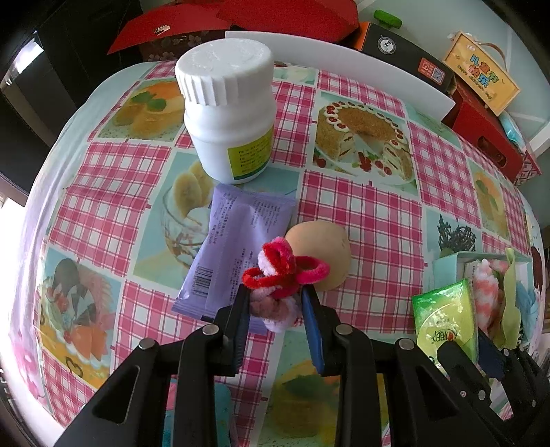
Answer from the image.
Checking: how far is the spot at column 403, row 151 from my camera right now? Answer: ~19.1 cm
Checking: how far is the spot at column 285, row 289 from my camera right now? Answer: ~11.3 cm
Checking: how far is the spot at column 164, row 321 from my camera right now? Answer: ~13.1 cm
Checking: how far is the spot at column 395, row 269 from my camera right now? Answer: ~15.3 cm
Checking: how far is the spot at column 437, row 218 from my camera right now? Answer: ~17.0 cm
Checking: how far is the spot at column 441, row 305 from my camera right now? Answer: ~10.7 cm
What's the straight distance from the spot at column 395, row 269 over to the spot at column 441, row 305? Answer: ~5.3 cm
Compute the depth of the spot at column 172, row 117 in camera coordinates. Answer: ~17.9 cm
